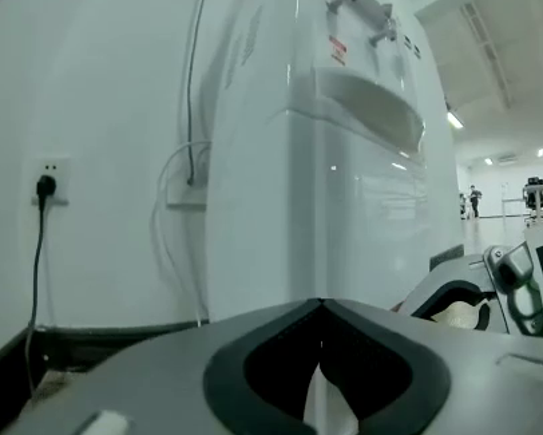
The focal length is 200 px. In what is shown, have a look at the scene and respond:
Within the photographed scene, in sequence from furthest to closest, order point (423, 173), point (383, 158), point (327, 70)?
point (423, 173) > point (383, 158) > point (327, 70)

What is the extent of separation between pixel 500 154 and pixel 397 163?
7236 millimetres

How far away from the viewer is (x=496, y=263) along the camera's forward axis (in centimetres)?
10.4

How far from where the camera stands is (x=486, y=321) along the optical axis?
3.83 inches

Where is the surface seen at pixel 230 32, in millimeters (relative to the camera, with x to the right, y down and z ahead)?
(-130, -467, 414)

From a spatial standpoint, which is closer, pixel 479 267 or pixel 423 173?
pixel 479 267

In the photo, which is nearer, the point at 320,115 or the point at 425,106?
the point at 320,115

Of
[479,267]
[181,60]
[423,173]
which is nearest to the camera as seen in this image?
[479,267]

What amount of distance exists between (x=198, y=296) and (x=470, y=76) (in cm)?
555.5

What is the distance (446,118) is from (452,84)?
151.10 inches

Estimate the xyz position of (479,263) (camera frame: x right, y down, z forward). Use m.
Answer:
(0.176, 0.044, 0.117)

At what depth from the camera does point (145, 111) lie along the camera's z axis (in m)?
0.363

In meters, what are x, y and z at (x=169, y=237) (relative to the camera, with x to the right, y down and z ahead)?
(-0.206, 0.041, 0.403)

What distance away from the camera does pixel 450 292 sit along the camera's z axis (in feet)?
0.423

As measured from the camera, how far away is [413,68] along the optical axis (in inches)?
33.32

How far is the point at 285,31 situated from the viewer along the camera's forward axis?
0.540 ft

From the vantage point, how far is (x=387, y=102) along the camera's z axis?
177 millimetres

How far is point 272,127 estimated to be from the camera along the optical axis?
166 mm

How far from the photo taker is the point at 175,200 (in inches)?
15.87

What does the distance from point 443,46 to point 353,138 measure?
436.4 centimetres

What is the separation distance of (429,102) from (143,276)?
5.195 feet

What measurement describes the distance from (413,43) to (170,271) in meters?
1.815

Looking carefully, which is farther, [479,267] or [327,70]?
[327,70]
